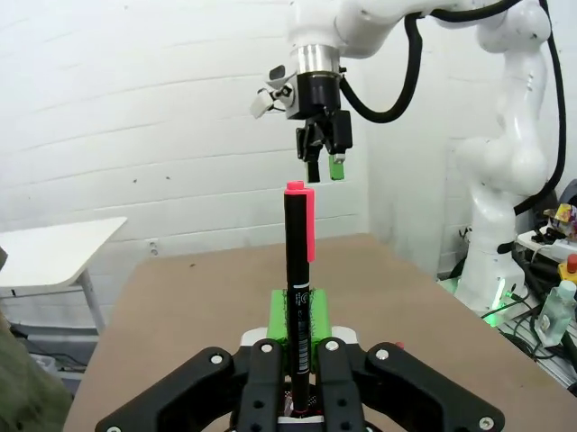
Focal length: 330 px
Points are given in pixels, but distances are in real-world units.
Let me check the distance from point (266,40) to point (143,106). Write numbers in words.
=> sixty-seven centimetres
Less than 210 centimetres from the camera: is that where point (98,200) is? Return a boolean.
=> true
Which is the more distant of point (491,392) and point (266,40)?
=> point (266,40)
Please report the distance between the lens and point (400,122). Write numbers in words.
=> one hundred sixty centimetres
What's the distance to point (114,76) from the camera position? Write numbers in words.
=> one hundred thirty-two centimetres
I'd like to know the distance between point (400,122) and point (98,200). Write numbers in words.
=> one hundred sixty-one centimetres
